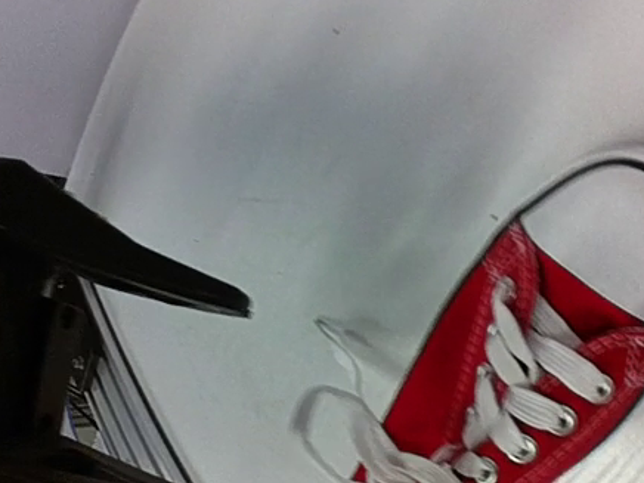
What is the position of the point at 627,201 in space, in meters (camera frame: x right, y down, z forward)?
(0.094, -0.013, 0.138)

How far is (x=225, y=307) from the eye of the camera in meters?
0.134

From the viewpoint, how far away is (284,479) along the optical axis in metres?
0.291

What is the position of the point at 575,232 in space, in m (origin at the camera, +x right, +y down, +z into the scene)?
(0.082, -0.003, 0.151)

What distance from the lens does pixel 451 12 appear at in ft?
0.789

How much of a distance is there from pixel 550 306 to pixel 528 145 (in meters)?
0.082

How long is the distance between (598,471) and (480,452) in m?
0.063

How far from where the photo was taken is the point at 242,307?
5.34 inches

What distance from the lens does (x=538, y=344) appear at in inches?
6.11

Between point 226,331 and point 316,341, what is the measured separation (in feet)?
0.276

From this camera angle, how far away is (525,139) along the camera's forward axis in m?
0.209

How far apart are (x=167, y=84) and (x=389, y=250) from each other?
290 millimetres

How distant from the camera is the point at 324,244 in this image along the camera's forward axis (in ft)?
0.933

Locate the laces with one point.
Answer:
(417,479)

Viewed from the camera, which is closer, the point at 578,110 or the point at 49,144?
the point at 578,110

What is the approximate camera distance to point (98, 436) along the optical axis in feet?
1.502

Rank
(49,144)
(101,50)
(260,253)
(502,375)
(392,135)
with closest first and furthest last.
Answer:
(502,375) → (392,135) → (260,253) → (101,50) → (49,144)

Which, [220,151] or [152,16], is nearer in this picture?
[220,151]
